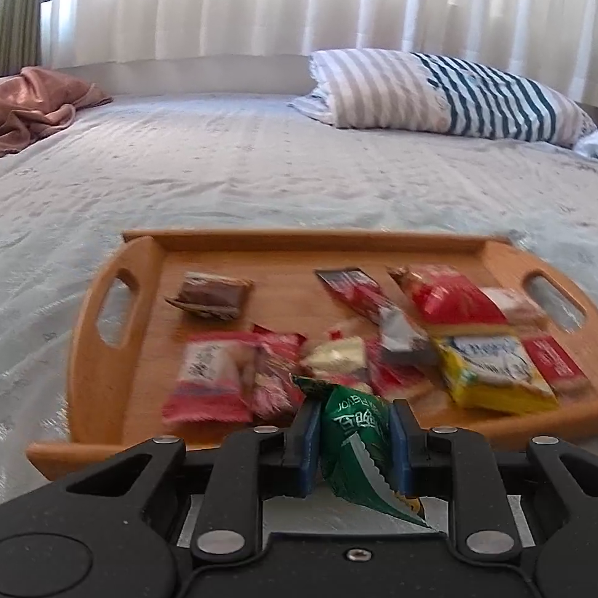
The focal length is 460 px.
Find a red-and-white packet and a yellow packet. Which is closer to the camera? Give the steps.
Red-and-white packet: at (215, 378), depth ~ 22.7 cm
Yellow packet: at (492, 372), depth ~ 26.0 cm
Comparison: 22.7 < 26.0
Answer: red-and-white packet
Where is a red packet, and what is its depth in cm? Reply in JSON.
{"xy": [544, 350], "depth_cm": 30.8}
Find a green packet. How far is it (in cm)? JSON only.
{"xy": [355, 447], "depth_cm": 11.9}
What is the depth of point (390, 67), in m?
1.142
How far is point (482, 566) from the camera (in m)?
0.055
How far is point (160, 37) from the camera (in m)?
1.284
